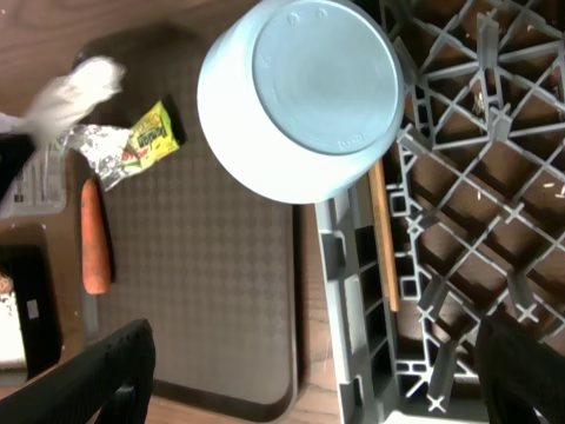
Q: how far in front of the tool tip is the grey rack at pixel (374, 365), along the approach
A: 5.5 inches
Q: what in-plane offset gets the end effector aligned with the white bowl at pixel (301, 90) in the wrist cam view
A: Left: 0.3 inches, then up: 1.9 inches
Q: The grey rack at pixel (374, 365) left of the gripper? Yes or no?
A: No
Q: Estimate depth: the white bowl.
A: 7.3 inches
Q: Looking at the wrist camera feed, what's the up/down separation between the grey rack at pixel (374, 365) and the gripper's pointing line?
A: Down: 6.1 inches
